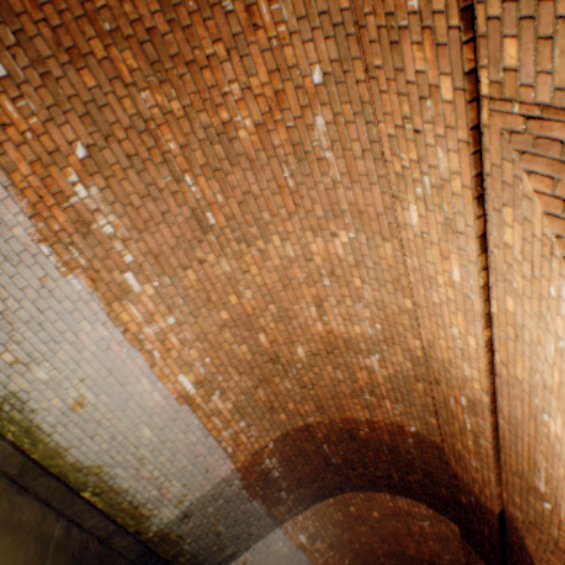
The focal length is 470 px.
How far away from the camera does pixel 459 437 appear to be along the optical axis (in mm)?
5406

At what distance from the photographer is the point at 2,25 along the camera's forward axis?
11.4ft

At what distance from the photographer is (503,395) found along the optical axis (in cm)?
420

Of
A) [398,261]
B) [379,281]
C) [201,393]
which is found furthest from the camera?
[201,393]

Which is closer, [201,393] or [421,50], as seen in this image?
[421,50]

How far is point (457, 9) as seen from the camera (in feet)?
7.48

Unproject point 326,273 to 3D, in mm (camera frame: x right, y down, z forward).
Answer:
(485, -95, 5041)

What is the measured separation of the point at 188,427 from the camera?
6.18 m

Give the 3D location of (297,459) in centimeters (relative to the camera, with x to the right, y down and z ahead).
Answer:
(26, 290, 756)

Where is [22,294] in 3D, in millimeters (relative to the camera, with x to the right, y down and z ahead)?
(-2445, 123, 4414)

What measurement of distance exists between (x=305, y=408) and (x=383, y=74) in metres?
5.00

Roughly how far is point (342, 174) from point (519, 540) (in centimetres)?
519

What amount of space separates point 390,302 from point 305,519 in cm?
562

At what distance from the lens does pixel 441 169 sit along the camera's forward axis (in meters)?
3.03

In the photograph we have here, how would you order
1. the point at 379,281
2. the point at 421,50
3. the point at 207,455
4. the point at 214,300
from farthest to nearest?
the point at 207,455 > the point at 214,300 > the point at 379,281 > the point at 421,50

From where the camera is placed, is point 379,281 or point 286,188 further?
point 379,281

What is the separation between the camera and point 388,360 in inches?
224

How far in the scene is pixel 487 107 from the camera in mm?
2587

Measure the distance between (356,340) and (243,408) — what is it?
196 centimetres

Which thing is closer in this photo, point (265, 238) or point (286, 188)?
point (286, 188)

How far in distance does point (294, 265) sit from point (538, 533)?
4.18 m

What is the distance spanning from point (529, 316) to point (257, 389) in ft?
13.2

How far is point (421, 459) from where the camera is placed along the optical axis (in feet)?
23.2
